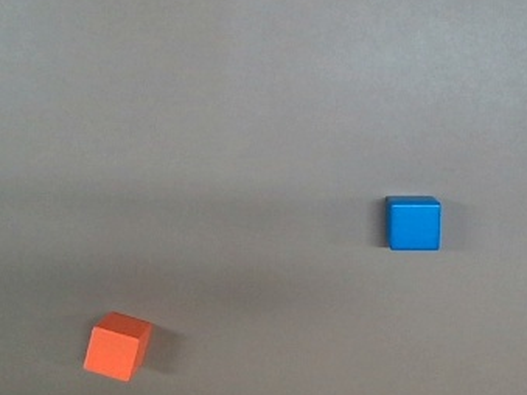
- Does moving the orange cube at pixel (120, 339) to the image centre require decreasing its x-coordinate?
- No.
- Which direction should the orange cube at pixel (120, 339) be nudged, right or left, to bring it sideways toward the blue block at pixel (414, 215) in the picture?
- Right.
